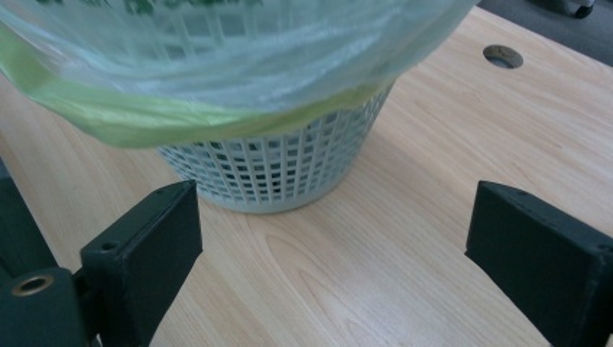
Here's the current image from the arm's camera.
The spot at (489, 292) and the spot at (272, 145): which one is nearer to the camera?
the spot at (272, 145)
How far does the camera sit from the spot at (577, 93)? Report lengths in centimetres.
~36.6 centimetres
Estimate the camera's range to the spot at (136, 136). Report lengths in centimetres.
~14.8 centimetres
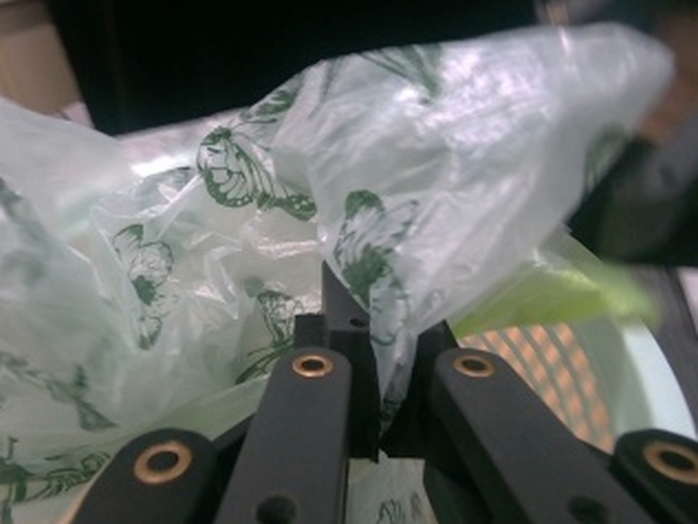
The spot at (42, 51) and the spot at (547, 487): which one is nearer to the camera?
the spot at (547, 487)
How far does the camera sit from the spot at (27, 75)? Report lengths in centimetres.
~154.5 centimetres
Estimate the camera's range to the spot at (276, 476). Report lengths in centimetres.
~5.3 centimetres
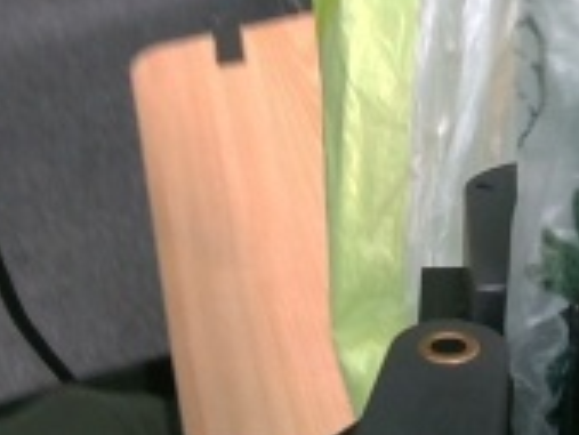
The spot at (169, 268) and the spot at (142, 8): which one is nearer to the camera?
the spot at (169, 268)
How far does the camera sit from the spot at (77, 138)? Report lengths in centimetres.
~146.3 centimetres
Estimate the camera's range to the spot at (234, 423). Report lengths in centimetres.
~40.8 centimetres
